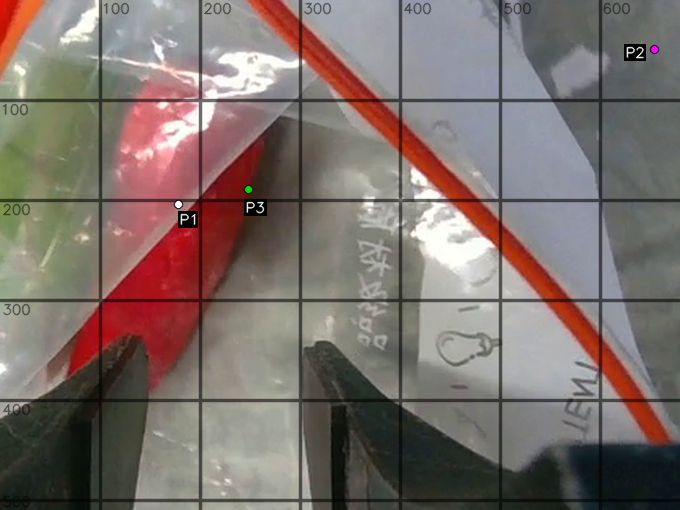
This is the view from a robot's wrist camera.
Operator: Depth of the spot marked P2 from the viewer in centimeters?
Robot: 11.3
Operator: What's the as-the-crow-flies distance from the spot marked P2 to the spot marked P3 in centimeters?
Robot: 8.4
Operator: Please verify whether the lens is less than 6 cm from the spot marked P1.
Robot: no
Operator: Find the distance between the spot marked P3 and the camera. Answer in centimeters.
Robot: 16.1
